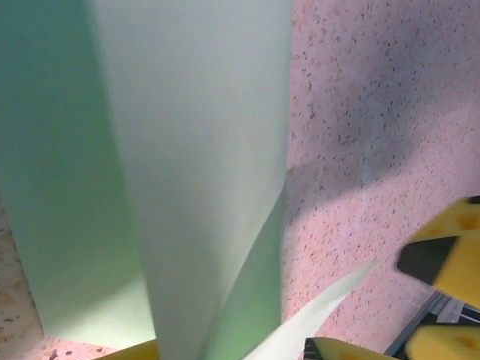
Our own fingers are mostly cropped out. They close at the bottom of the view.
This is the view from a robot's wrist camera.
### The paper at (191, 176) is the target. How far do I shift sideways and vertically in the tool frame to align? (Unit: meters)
0.016 left; 0.032 up

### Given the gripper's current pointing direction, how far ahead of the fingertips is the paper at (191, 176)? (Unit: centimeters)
3.7

